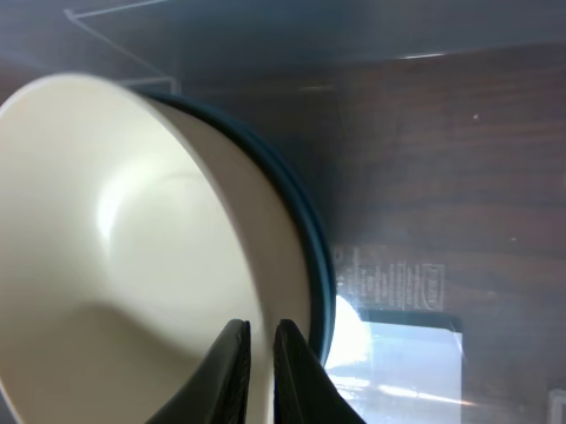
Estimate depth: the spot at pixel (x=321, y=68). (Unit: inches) 8.2 inches
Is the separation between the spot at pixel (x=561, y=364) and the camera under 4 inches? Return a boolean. false
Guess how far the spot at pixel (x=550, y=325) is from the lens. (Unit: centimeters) 19.7 centimeters
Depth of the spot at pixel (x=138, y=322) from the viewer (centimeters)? 19.8 centimeters
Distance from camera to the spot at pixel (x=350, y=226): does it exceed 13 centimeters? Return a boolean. true
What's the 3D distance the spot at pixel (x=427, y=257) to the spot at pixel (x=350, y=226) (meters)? 0.043 meters
